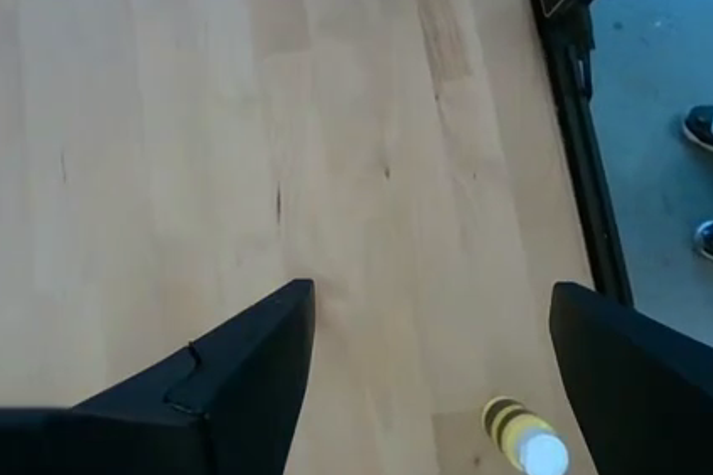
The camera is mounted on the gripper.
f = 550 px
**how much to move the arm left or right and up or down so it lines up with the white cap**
3.3 inches right / 7.3 inches down

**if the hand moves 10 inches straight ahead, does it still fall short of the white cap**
nope

